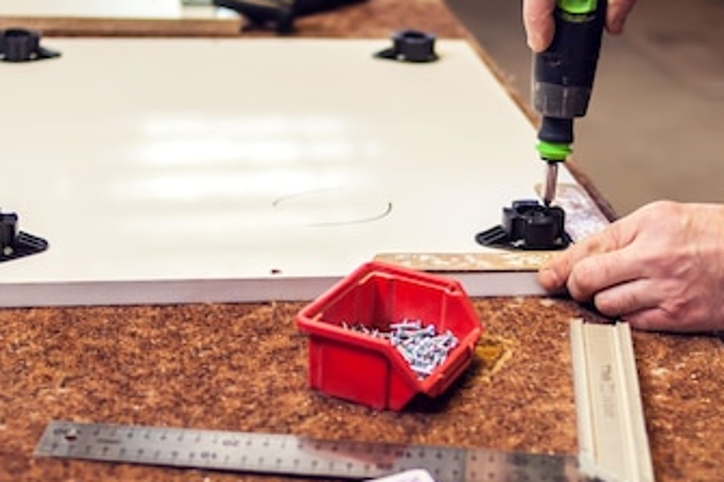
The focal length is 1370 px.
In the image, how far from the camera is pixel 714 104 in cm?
397

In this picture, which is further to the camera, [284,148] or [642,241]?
[284,148]

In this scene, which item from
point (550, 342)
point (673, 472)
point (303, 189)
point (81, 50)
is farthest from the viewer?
point (81, 50)

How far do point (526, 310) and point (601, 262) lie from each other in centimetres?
7

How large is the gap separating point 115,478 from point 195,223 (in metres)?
0.33

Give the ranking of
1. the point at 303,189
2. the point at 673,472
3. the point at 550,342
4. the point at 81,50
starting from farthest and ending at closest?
the point at 81,50 → the point at 303,189 → the point at 550,342 → the point at 673,472

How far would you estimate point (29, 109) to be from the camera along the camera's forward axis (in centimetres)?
136

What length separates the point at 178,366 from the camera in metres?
0.95

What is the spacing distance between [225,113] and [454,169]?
0.26 metres

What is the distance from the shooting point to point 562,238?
3.73ft

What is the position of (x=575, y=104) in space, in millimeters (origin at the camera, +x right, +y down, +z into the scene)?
(173, -110, 1103)

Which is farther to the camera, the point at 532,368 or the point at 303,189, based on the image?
the point at 303,189

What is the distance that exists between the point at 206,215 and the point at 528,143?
1.17 ft

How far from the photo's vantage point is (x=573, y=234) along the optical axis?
1154mm

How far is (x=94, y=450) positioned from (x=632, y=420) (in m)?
0.34

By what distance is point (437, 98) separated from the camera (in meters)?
1.45

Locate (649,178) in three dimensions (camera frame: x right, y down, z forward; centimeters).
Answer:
(72, -16, 343)

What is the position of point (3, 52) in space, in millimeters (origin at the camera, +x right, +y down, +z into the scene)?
(-398, -209, 1514)

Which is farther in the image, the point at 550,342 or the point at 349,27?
the point at 349,27

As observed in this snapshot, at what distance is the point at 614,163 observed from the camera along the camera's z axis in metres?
3.51

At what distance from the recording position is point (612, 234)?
3.45ft

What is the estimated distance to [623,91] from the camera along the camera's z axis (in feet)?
13.2

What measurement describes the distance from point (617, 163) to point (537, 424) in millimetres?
2677
